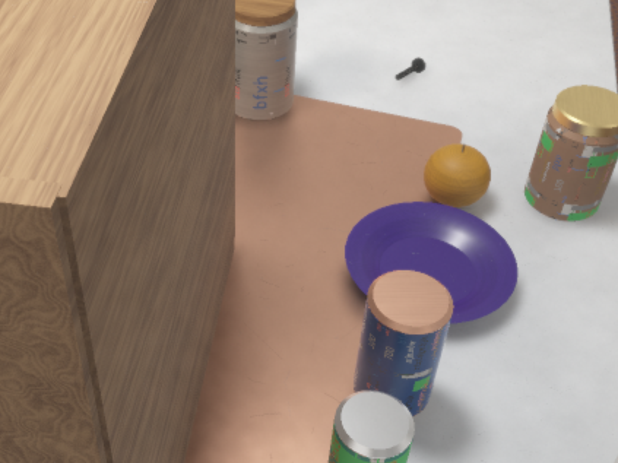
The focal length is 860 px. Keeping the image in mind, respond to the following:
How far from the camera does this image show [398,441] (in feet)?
1.884

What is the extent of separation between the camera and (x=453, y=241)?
899mm

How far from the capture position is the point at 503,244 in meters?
0.880

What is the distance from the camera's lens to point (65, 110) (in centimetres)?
35.0

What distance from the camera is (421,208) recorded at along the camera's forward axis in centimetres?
91.4

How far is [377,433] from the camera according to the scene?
57.8 cm

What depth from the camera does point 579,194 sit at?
910 mm

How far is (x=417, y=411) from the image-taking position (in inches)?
29.18
